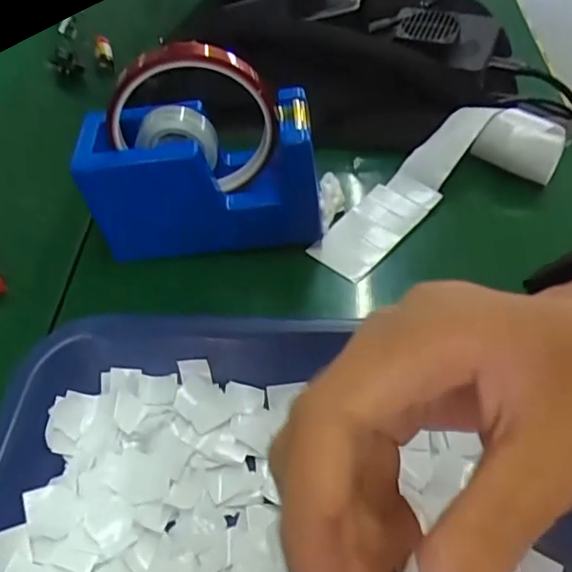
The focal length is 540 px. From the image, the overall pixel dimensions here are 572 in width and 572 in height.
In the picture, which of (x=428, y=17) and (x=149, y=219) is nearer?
(x=149, y=219)

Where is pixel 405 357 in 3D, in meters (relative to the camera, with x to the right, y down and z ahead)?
(0.028, 0.017, 0.128)

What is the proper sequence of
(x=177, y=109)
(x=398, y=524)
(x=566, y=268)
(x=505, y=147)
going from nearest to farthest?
(x=398, y=524) < (x=566, y=268) < (x=177, y=109) < (x=505, y=147)

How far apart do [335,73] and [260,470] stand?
27.2cm

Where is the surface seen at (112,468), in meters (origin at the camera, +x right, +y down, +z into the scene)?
(-0.078, 0.082, 0.244)

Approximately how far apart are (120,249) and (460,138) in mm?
232

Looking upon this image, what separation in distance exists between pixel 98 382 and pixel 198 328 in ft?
0.188

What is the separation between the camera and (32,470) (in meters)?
0.235

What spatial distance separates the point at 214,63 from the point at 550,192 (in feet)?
0.772

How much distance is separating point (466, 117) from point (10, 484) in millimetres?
340

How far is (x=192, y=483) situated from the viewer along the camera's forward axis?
0.796ft

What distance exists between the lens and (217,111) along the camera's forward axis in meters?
0.375

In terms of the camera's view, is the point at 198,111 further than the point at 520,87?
No

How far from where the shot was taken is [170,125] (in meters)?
0.292

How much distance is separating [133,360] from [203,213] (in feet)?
0.304

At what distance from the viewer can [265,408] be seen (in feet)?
0.875

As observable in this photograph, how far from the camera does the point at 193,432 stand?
0.847 ft

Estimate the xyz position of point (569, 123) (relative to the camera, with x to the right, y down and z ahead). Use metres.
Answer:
(0.212, -0.122, 0.406)

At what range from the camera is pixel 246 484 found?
0.805ft

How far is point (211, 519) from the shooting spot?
0.233 metres

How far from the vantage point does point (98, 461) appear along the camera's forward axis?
0.244m

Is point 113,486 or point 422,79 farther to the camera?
point 422,79

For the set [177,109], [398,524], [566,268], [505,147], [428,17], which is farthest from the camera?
[428,17]
